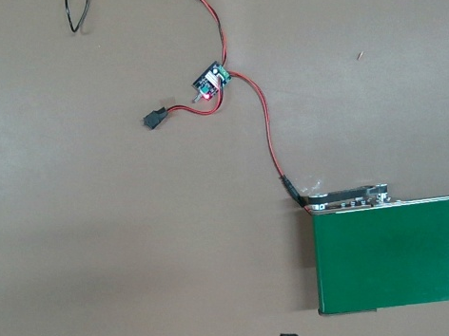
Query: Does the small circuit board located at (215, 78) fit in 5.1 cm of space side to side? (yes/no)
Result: Yes.
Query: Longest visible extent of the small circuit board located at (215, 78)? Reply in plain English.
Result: Estimated 6.6 cm.
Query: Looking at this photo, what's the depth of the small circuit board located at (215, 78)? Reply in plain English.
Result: Around 54.9 cm.
